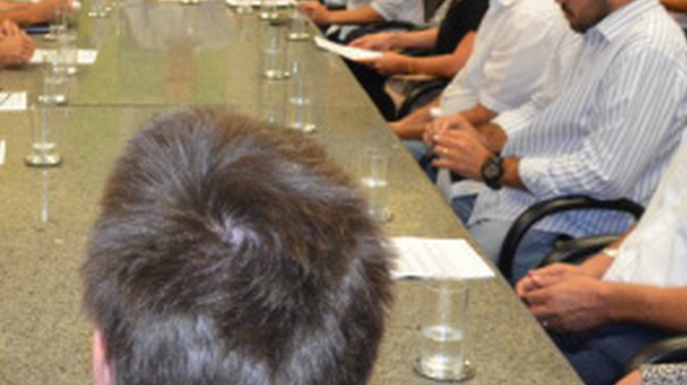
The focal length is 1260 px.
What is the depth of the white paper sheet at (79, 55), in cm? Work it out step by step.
Edges: (32, 56), (97, 58)
True size ~ 22.4 cm
Size in the image = sqrt((97 - 32)**2 + (58 - 56)**2) = 65 px
Depth = focal length * true size / size in the image = 1260 * 22.4 / 65 = 434.2 cm
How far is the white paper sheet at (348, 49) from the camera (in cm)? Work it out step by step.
Edges: (313, 38), (382, 56)
True size ~ 24.8 cm
Size in the image = sqrt((382 - 313)**2 + (56 - 38)**2) = 71 px
Depth = focal length * true size / size in the image = 1260 * 24.8 / 71 = 440.1 cm
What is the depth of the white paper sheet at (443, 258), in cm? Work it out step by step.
Edges: (393, 265), (494, 269)
True size ~ 18.5 cm
Size in the image = sqrt((494 - 393)**2 + (269 - 265)**2) = 101 px
Depth = focal length * true size / size in the image = 1260 * 18.5 / 101 = 230.8 cm
